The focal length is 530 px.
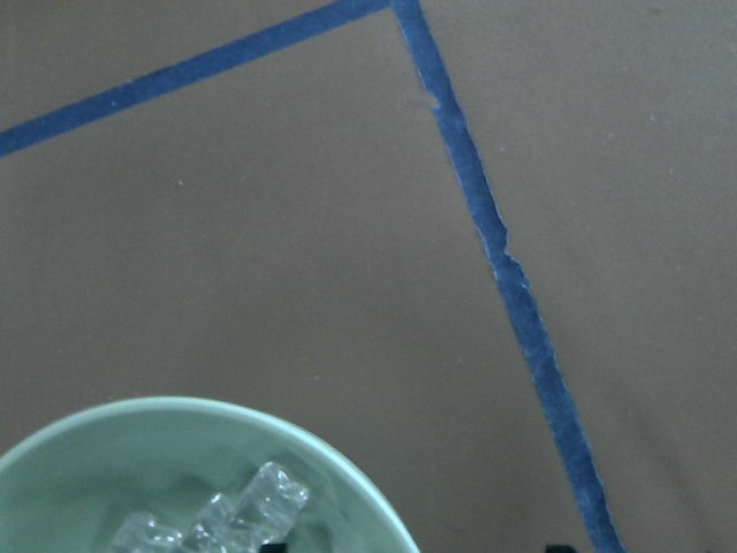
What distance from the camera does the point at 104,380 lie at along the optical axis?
0.187 m

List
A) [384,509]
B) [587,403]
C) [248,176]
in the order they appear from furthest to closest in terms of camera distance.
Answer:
1. [248,176]
2. [587,403]
3. [384,509]

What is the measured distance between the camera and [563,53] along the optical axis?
0.603 feet

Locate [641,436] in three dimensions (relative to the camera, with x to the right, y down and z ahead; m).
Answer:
(0.086, 0.051, 0.167)

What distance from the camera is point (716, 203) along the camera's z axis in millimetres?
173

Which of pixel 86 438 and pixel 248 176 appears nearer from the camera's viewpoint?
pixel 86 438

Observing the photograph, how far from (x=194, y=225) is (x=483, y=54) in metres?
0.119

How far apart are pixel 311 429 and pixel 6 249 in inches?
5.19

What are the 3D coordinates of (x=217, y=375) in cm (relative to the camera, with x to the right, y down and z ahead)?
(-5.3, 3.5, 18.3)

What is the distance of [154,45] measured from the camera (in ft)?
0.657

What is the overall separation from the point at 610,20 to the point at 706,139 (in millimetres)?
52

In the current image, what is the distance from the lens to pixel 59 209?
0.645 feet

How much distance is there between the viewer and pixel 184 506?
0.548 ft

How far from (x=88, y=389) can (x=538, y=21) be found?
204 mm

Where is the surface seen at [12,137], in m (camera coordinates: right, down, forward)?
(-0.136, -0.052, 0.202)

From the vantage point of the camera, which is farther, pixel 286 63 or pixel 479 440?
pixel 286 63

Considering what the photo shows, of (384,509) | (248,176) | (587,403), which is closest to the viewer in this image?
(384,509)

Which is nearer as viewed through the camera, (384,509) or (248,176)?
(384,509)

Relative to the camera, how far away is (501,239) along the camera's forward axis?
0.179 m

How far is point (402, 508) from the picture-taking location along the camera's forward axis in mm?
173

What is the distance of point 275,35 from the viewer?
19.6cm

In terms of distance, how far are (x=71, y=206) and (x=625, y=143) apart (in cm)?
19.7

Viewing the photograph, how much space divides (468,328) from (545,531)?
2.65 inches
